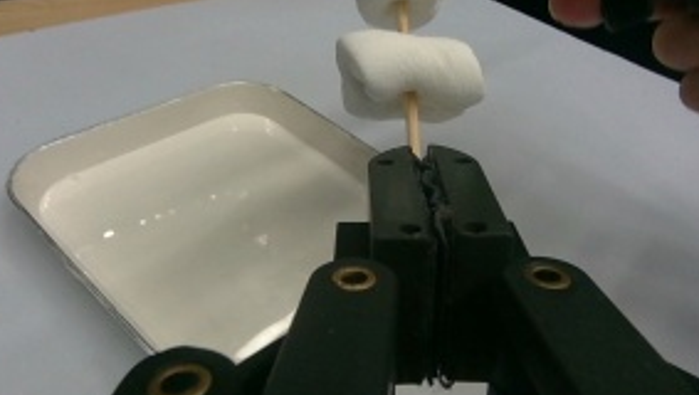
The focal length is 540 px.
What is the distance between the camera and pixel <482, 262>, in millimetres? Approximately 76mm
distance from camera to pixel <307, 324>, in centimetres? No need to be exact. Approximately 6cm
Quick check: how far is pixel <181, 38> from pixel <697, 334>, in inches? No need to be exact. Approximately 14in
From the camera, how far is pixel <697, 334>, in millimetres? Approximately 249mm
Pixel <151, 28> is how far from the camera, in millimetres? Approximately 386mm
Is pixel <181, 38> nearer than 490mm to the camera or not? Yes
